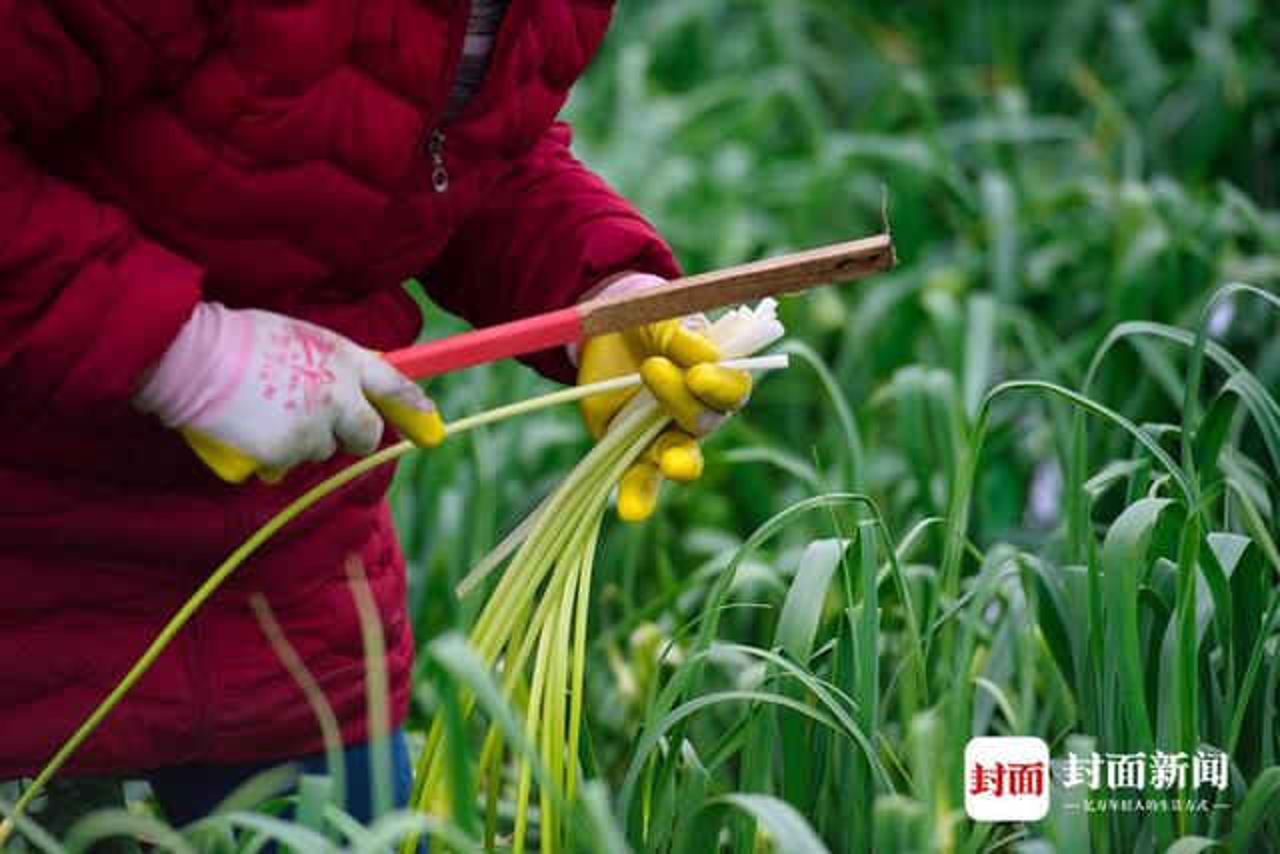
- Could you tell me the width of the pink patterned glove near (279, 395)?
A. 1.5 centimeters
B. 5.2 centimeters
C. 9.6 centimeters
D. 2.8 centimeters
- C.
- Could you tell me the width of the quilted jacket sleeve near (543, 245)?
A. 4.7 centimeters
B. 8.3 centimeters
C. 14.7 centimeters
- C.
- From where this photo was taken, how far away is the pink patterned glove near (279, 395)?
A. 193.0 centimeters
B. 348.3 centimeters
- A.
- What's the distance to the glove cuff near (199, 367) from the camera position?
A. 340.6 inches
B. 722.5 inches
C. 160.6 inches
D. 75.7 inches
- D.
